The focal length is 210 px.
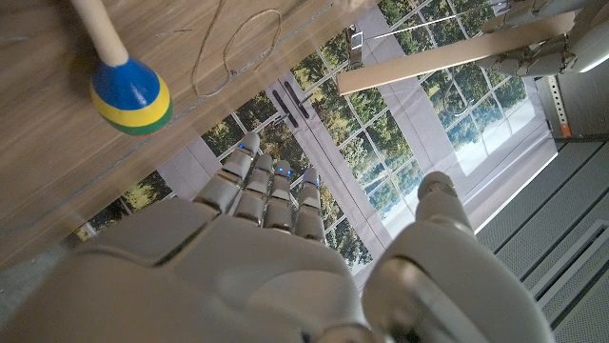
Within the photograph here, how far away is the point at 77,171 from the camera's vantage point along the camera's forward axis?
30.7 cm

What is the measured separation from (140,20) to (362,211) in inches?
28.61

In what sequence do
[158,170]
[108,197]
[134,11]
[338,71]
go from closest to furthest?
[134,11], [108,197], [158,170], [338,71]

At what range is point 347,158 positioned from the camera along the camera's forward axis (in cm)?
73.9

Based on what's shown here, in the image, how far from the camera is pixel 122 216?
0.614 m

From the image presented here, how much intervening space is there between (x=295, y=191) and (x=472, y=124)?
737 millimetres

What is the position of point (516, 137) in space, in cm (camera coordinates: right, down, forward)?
(86.8, -15.9, 88.4)

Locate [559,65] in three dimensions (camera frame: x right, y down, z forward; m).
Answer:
(0.345, -0.144, 0.292)

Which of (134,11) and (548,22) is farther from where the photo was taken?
(548,22)

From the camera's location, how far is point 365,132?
74.6 centimetres

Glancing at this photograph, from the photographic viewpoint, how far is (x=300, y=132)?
69.2 cm

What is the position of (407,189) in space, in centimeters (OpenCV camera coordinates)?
(37.7, 3.6, 80.4)

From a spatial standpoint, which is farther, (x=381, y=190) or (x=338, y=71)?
(x=381, y=190)

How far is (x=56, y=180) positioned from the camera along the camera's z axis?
0.948 feet

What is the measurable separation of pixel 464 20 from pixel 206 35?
38.54 inches

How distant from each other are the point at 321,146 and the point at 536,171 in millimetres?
985

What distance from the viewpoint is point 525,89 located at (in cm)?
86.4

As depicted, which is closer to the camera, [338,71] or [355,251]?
[338,71]

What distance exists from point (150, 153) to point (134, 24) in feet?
1.205

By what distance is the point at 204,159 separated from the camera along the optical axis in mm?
645

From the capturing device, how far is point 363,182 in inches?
30.06

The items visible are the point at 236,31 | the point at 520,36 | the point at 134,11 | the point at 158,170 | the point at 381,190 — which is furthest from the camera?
the point at 381,190

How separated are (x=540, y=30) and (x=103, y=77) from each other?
0.545m
